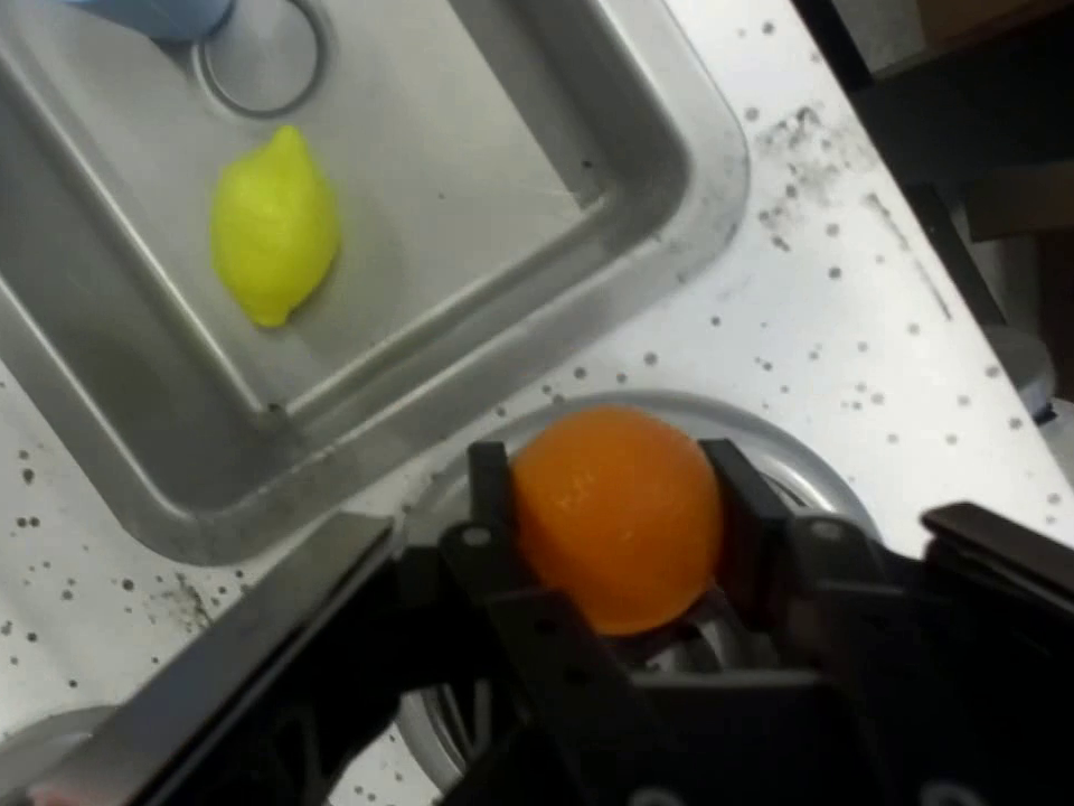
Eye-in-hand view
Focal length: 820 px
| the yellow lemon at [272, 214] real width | 4.5cm. |
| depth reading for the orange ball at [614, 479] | 14.9cm. |
